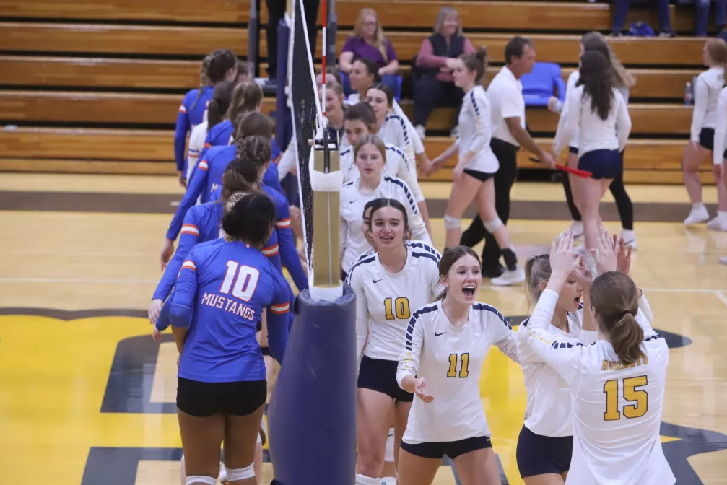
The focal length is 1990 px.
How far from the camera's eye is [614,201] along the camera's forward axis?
71.6 feet

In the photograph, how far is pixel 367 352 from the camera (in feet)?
27.2

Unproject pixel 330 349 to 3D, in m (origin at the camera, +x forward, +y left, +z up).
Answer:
(5.46, 0.09, -0.29)

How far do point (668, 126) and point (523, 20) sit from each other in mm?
2441

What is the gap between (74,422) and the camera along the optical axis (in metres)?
10.1

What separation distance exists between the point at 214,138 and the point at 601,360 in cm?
581

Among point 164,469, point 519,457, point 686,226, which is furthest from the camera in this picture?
point 686,226

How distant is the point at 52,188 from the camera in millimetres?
21405

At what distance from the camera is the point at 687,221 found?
763 inches

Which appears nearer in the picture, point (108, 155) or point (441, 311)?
point (441, 311)

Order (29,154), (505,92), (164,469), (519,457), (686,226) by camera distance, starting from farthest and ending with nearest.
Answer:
1. (29,154)
2. (686,226)
3. (505,92)
4. (164,469)
5. (519,457)

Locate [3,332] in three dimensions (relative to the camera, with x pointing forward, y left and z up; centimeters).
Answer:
(1266, 229, -57)

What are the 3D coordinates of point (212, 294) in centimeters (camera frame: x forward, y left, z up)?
(712, 54, -18)

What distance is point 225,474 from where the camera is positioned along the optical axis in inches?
345

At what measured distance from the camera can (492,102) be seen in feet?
50.1

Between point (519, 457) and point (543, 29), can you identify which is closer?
point (519, 457)

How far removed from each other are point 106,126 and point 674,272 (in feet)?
32.8

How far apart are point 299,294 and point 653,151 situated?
60.3 ft

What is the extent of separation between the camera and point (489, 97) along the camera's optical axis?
15259 mm

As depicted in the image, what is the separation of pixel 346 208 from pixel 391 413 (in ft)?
6.80

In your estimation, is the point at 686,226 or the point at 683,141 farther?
the point at 683,141

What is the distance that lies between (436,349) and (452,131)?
1623 cm

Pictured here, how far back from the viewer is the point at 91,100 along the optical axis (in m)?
24.0
